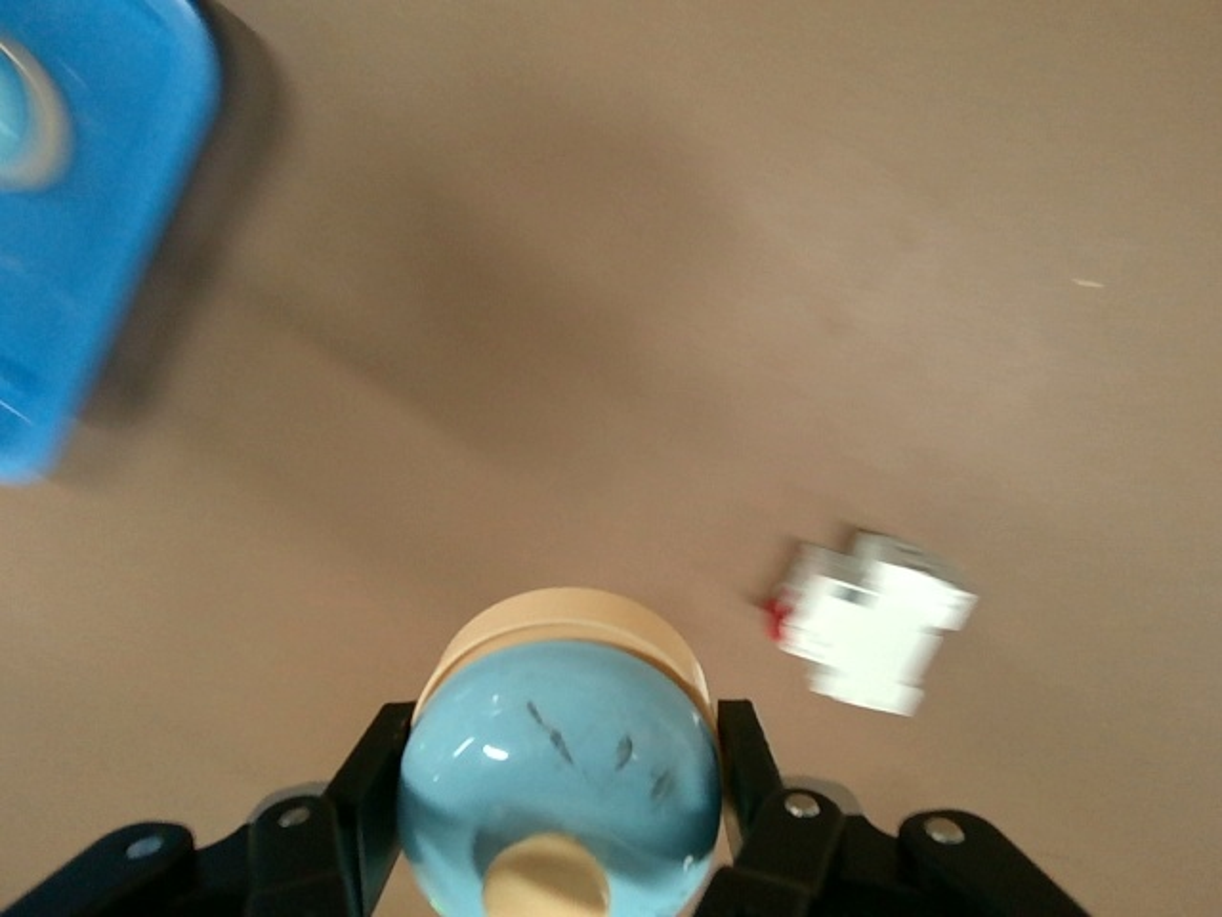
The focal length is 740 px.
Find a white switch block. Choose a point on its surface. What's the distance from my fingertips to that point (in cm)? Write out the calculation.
Where the fingertips would meet: pixel (566, 730), depth ~ 16.4 cm
White switch block: pixel (873, 619), depth ~ 34.7 cm
Forward = object depth - fingertip depth = 34.7 - 16.4 = 18.3 cm
Right of the fingertips ~ 13.2 cm
Down from the fingertips ~ 1.5 cm
Total distance = sqrt(forward**2 + right**2 + down**2) = sqrt(18.3**2 + 13.2**2 + 1.5**2) = 22.6 cm
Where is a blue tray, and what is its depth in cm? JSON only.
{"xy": [86, 230], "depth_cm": 35.4}
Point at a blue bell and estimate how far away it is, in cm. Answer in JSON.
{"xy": [556, 726], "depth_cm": 12.1}
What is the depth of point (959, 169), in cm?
31.2
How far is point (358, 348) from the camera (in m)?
0.36
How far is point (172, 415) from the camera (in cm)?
38.5
